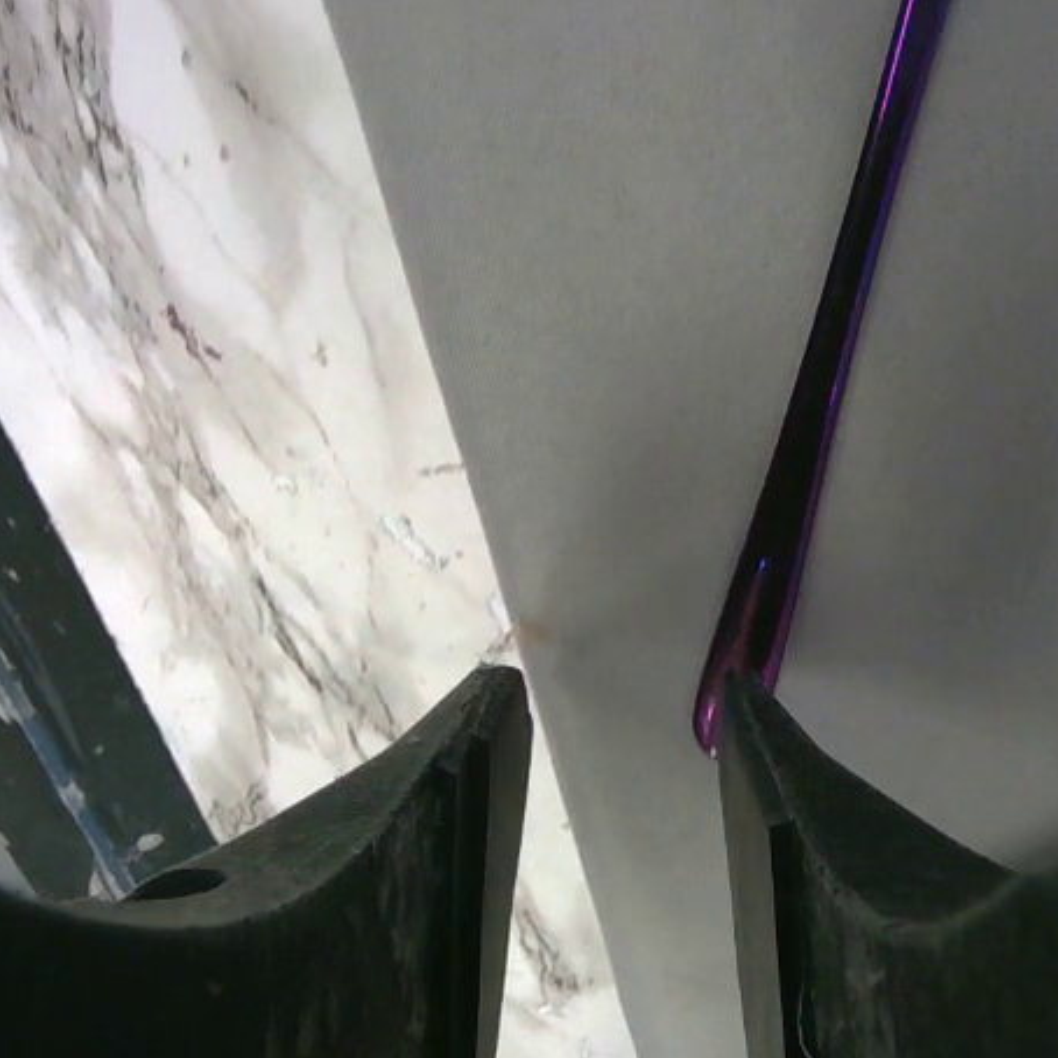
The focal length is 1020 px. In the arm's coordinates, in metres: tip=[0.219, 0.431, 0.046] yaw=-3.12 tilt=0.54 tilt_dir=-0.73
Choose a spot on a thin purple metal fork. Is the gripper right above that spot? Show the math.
Thin purple metal fork: at (749, 637)
Going straight down, the gripper lands at: (667, 629)
Gap right in the image ≈ 0.014 m
Gap up in the image ≈ 0.003 m
Image right, in the arm's axes = (cos(yaw), sin(yaw)) = (cos(-3.12), sin(-3.12)) = (-1.000, -0.022)
Image up, in the arm's axes = (-sin(yaw), cos(yaw)) = (0.022, -1.000)
Move = gap right * image right + gap up * image up = 0.014 * (-1.000, -0.022) + 0.003 * (0.022, -1.000) = (-0.014, -0.003) m
Goal = tip + move = (0.219, 0.431) + (-0.014, -0.003) = (0.205, 0.428) m
Length of the move = sqrt((-0.014)^2 + (-0.003)^2) = 0.014 m
Lined up (within 0.02 m)? 0.014 < 0.02, so yes
